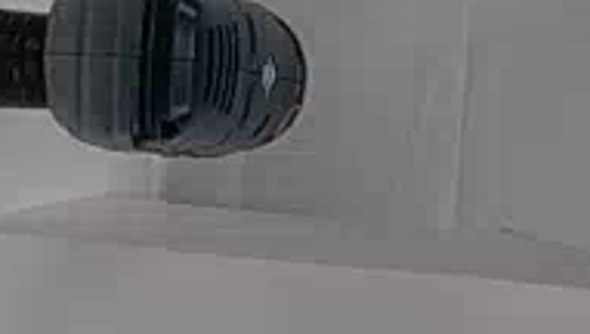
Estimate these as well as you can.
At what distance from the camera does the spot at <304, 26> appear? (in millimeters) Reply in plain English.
Its depth is about 895 mm.

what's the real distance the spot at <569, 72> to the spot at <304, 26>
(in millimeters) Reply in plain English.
It comes to 350 mm.

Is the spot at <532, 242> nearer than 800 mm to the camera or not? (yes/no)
yes

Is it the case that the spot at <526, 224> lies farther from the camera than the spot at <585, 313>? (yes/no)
yes

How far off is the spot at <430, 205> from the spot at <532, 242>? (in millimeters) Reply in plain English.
381 mm

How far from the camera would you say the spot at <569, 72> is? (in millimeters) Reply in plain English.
I'd estimate 905 mm.

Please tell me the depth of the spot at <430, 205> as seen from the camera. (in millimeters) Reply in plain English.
The depth is 896 mm.

